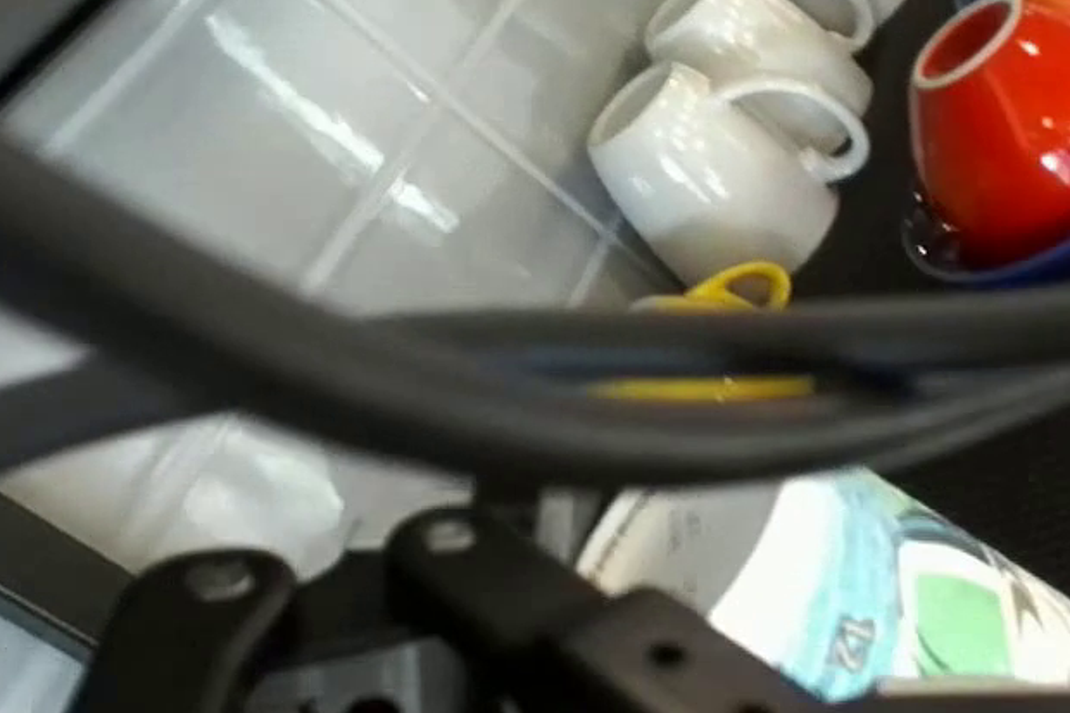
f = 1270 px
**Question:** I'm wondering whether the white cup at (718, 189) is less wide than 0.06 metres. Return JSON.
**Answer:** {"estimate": false}

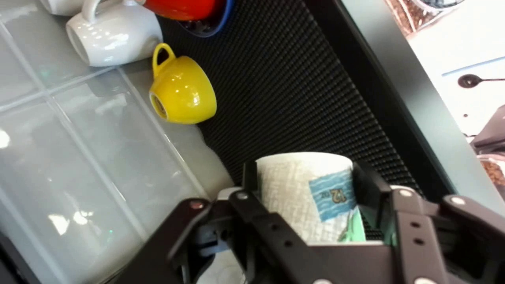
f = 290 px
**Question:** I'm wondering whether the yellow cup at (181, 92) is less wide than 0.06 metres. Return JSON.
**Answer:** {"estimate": false}

